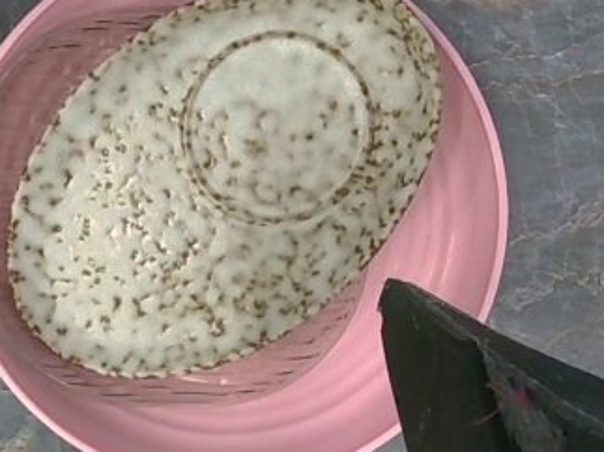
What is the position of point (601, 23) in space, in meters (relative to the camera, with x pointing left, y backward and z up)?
(-0.114, -0.298, 0.078)

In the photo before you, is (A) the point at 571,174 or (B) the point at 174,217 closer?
(B) the point at 174,217

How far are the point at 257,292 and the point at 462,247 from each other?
0.257 feet

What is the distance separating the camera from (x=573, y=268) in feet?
1.00

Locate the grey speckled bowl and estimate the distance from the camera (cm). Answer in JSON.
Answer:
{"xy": [230, 180], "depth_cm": 25.9}

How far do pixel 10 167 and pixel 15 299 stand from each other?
0.05 m

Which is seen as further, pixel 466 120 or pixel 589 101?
pixel 589 101

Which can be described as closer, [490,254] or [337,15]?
[337,15]

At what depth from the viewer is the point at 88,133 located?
0.26 meters

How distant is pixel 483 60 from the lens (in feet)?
0.96

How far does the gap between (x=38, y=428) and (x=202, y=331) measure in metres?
0.08

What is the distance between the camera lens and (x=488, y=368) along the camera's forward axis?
0.10 m

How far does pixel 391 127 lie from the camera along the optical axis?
0.26 meters

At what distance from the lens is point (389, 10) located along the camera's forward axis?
23.8 centimetres

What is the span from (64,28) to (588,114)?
0.20 metres

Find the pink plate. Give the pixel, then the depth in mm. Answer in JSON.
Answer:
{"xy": [440, 243], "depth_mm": 288}

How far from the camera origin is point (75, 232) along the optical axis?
0.865 feet

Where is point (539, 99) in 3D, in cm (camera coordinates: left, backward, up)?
(-9.1, -29.7, 4.9)

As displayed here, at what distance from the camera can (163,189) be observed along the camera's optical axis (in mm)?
261
